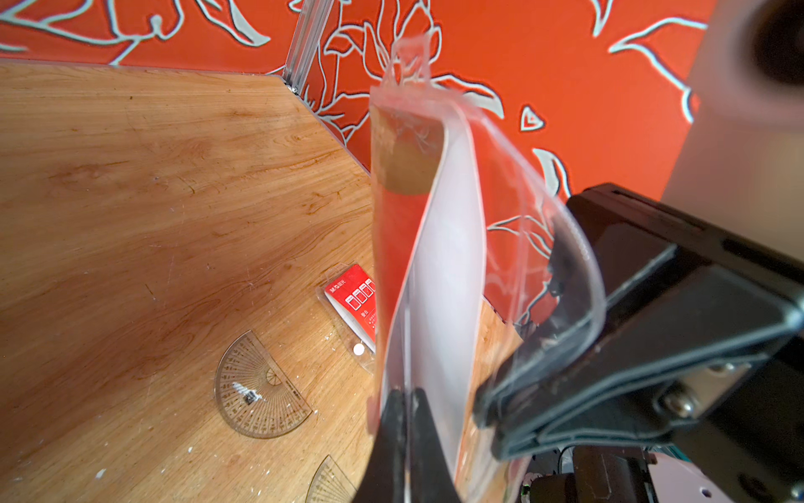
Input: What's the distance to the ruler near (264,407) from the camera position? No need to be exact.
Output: around 26 cm
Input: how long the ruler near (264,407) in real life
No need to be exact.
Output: around 9 cm
